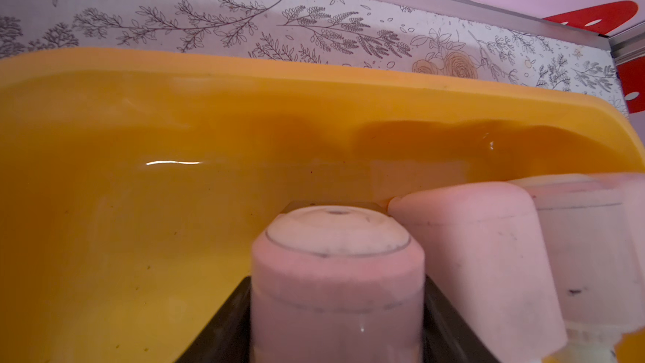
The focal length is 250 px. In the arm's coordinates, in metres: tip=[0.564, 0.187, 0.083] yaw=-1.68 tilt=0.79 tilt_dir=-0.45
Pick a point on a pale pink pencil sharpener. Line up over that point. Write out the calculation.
Pale pink pencil sharpener: pixel (337, 268)
Going straight down, the gripper lands at: (331, 292)
Gap right in the picture ≈ -0.012 m, ignoring height (the point only appears right of the landing spot because of the viewpoint)
Gap up in the picture ≈ 0.014 m
Picture right, in the arm's axes = (cos(yaw), sin(yaw)) = (cos(-1.68), sin(-1.68)) = (-0.109, -0.994)
Picture up, in the arm's axes = (-sin(yaw), cos(yaw)) = (0.994, -0.109)
Move = gap right × picture right + gap up × picture up = -0.012 × (-0.109, -0.994) + 0.014 × (0.994, -0.109) = (0.015, 0.010) m
Goal = tip + move = (0.564, 0.187) + (0.015, 0.010) = (0.579, 0.197) m
Distance to move = √(0.015² + 0.010²) = 0.018 m
Lined up already (within 0.02 m)? 0.018 < 0.02, so yes
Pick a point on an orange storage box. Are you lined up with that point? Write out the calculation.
Orange storage box: pixel (94, 202)
Going straight down, the gripper lands at: (331, 292)
Gap right in the picture ≈ -0.107 m
Gap up in the picture ≈ 0.033 m
Picture right, in the arm's axes = (cos(yaw), sin(yaw)) = (cos(-1.68), sin(-1.68)) = (-0.109, -0.994)
Picture up, in the arm's axes = (-sin(yaw), cos(yaw)) = (0.994, -0.109)
Move = gap right × picture right + gap up × picture up = -0.107 × (-0.109, -0.994) + 0.033 × (0.994, -0.109) = (0.044, 0.103) m
Goal = tip + move = (0.564, 0.187) + (0.044, 0.103) = (0.608, 0.290) m
Distance to move = √(0.044² + 0.103²) = 0.112 m
Lined up (within 0.02 m)? 0.112 ≥ 0.02, so no
